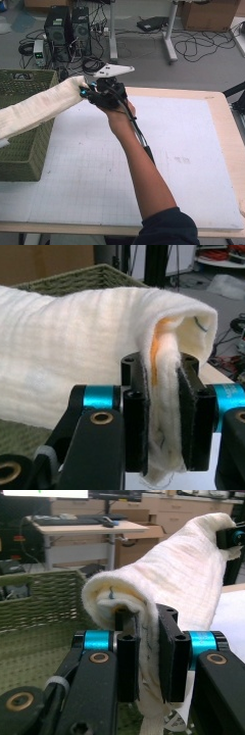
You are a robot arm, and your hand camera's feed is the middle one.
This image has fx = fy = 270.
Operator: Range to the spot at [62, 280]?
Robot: 46.4 centimeters.
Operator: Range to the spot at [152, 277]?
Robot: 133.3 centimeters.
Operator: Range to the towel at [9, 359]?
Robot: 13.8 centimeters.
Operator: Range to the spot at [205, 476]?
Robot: 30.2 centimeters.
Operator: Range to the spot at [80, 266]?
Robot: 178.3 centimeters.
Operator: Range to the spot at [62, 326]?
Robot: 12.6 centimeters.
